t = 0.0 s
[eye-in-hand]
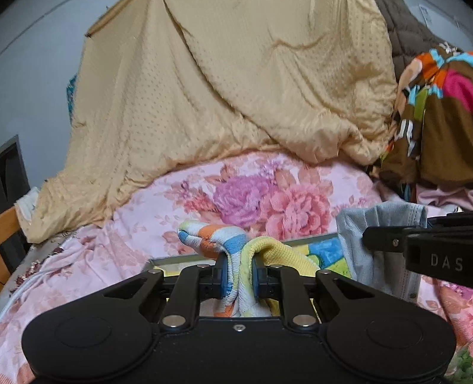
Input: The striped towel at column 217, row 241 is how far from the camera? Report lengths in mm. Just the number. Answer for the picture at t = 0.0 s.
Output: 150
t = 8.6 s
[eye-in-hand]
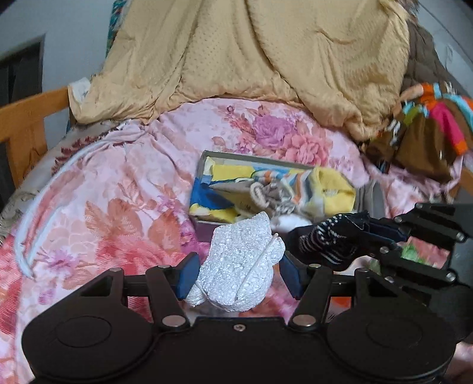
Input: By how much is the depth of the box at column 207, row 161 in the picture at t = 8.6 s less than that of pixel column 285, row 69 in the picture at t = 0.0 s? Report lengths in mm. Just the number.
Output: 199
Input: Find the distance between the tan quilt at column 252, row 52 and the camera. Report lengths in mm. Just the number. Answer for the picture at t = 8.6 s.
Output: 696
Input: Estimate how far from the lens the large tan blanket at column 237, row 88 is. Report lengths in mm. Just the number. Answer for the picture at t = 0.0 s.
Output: 628
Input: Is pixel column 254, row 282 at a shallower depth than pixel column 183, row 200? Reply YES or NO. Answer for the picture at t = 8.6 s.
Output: YES
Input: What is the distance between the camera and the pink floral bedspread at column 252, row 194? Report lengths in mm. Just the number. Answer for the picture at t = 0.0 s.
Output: 461
